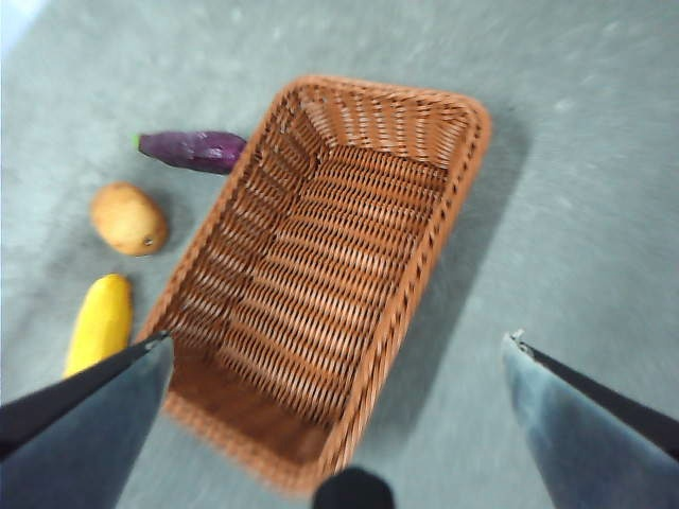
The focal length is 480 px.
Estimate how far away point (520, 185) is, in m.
0.375
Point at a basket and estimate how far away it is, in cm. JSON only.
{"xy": [328, 265], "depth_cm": 39.4}
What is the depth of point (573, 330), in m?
0.322
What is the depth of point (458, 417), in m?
0.327
